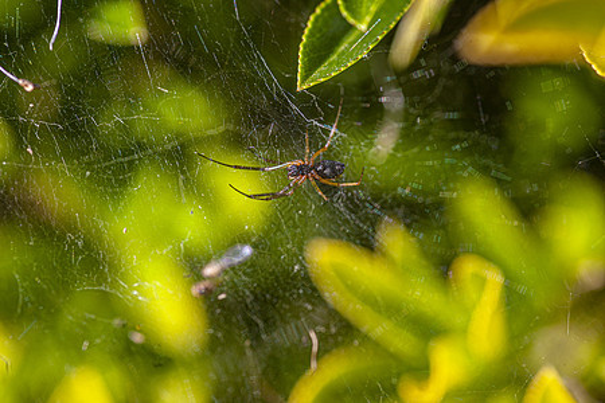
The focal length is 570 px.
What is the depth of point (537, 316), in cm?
5.7
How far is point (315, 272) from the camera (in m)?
0.06
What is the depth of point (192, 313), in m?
0.07
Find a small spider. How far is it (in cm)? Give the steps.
Position in the image: (300, 171)
Edges: (198, 155), (362, 169)
Size in the image = √((362 - 198)² + (169 - 155)²) = 165 px
Physical size ≈ 1.8 cm
Depth = focal length · physical size / size in the image = 570 · 1.8 / 165 = 6.2 cm
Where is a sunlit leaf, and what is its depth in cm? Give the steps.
Position in the image: (382, 292)
Edges: (308, 246), (451, 328)
Size in the image = √((451 - 308)² + (328 - 246)²) = 165 px
Physical size ≈ 1.7 cm
Depth = focal length · physical size / size in the image = 570 · 1.7 / 165 = 5.9 cm
